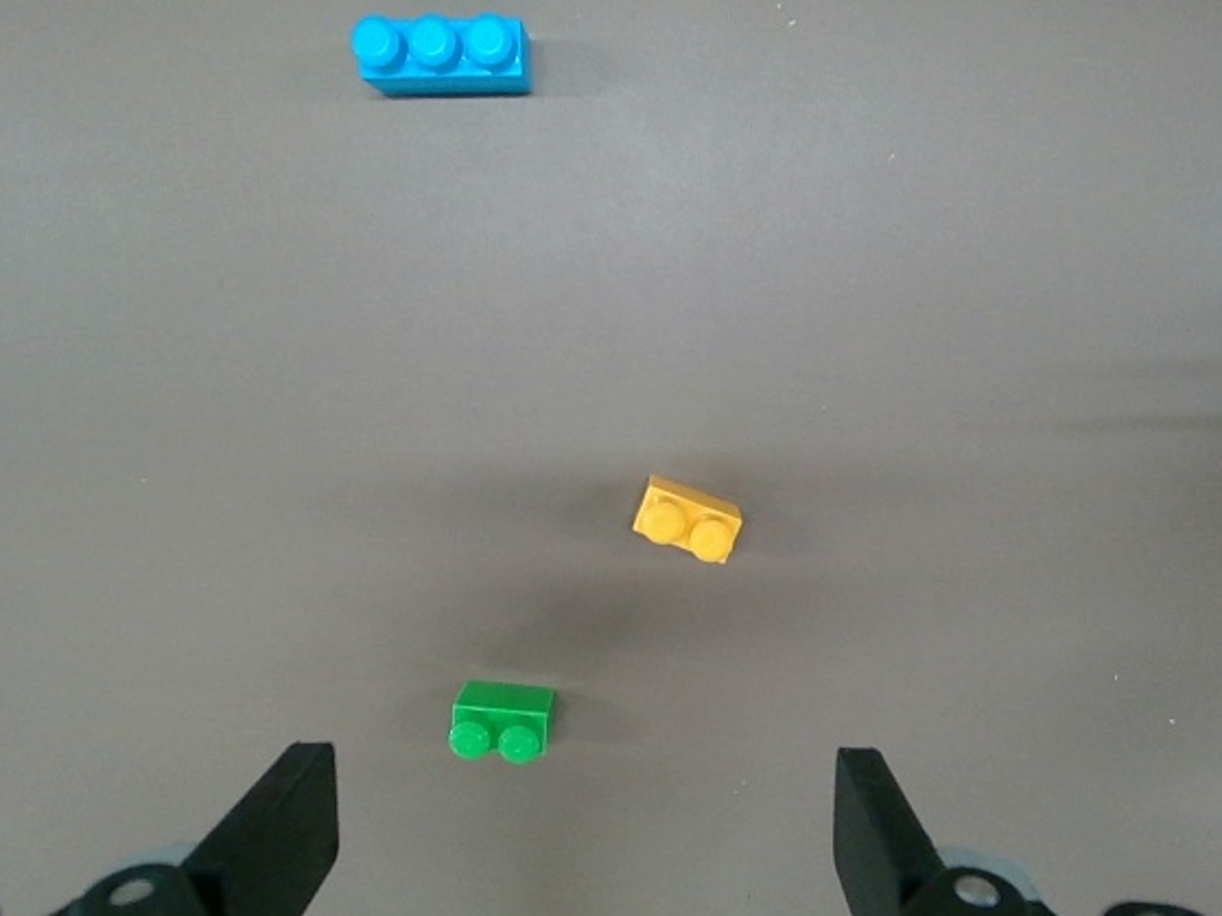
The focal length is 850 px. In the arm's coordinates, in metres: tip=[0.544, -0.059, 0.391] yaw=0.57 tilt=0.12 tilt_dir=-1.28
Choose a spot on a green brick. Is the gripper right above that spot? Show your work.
Green brick: at (503, 718)
Going straight down, the gripper lands at: (646, 421)
Error right in the image ≈ -0.095 m
Error up in the image ≈ -0.186 m
Image right, in the arm's axes = (cos(yaw), sin(yaw)) = (cos(0.57), sin(0.57)) = (0.842, 0.540)
Image up, in the arm's axes = (-sin(yaw), cos(yaw)) = (-0.540, 0.842)
Move = error right * image right + error up * image up = -0.095 * (0.842, 0.540) + (-0.186) * (-0.540, 0.842) = (0.020, -0.208) m
Goal = tip + move = (0.544, -0.059) + (0.020, -0.208) = (0.564, -0.267) m
Distance to move = sqrt(0.020^2 + (-0.208)^2) = 0.209 m
Lined up (within 0.02 m)? 0.209 >= 0.02, so no
